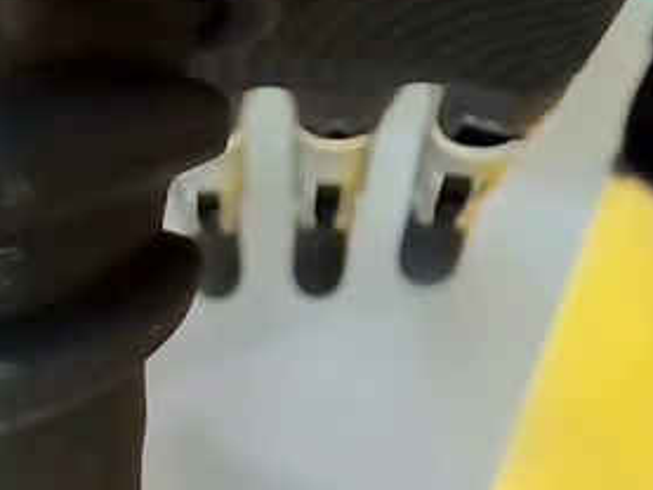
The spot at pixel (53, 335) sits 59 millimeters from the camera.
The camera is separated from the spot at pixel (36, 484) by 63 millimeters.
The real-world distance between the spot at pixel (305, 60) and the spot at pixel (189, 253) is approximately 32 millimeters.
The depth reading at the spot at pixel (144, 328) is 66 millimeters.
